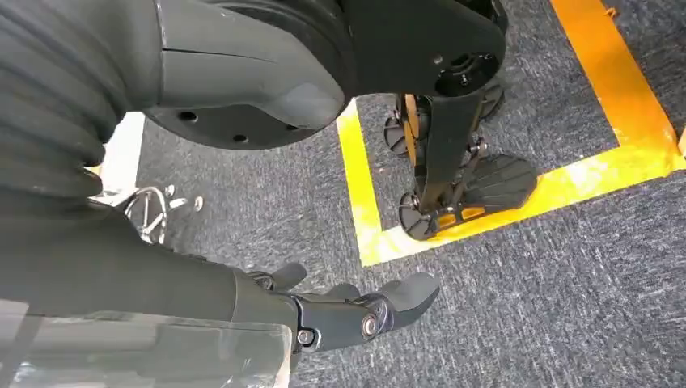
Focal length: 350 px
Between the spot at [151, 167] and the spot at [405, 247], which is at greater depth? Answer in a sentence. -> For the spot at [151, 167] versus the spot at [405, 247], the deeper object is the spot at [151, 167].
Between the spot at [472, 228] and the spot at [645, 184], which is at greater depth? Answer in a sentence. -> For the spot at [472, 228] versus the spot at [645, 184], the deeper object is the spot at [472, 228].
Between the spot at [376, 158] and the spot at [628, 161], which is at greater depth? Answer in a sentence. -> For the spot at [376, 158] versus the spot at [628, 161], the deeper object is the spot at [376, 158].
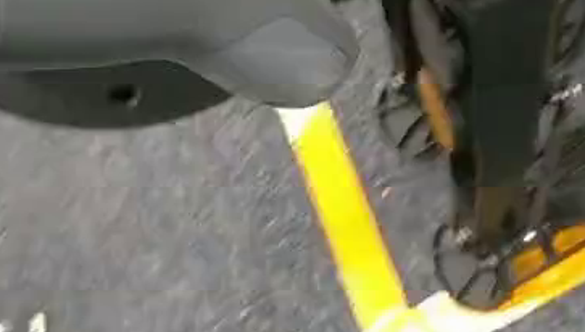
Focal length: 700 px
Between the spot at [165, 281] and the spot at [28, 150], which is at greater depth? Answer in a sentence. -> For the spot at [165, 281] versus the spot at [28, 150], the deeper object is the spot at [28, 150].
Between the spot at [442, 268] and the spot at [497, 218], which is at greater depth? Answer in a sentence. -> For the spot at [442, 268] versus the spot at [497, 218], the deeper object is the spot at [442, 268].
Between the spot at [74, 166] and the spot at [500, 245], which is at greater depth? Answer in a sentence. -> For the spot at [74, 166] versus the spot at [500, 245], the deeper object is the spot at [74, 166].
